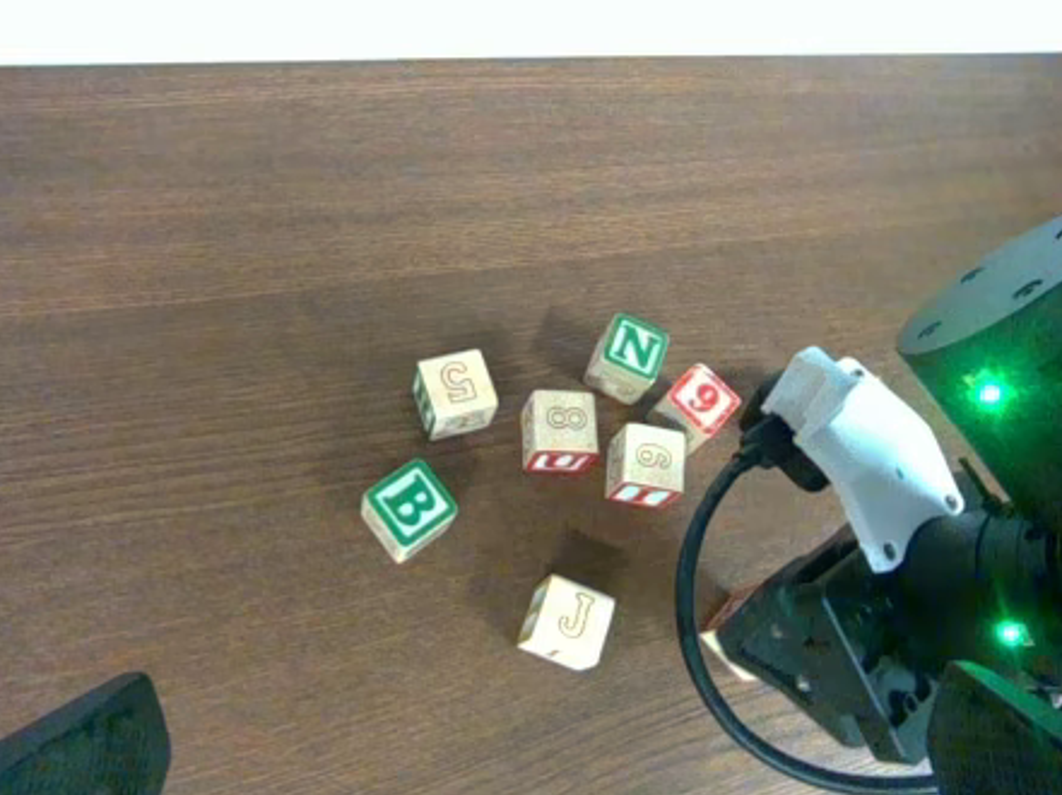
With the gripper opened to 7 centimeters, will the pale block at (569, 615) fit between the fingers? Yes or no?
Yes
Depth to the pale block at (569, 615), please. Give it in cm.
About 33.4 centimeters
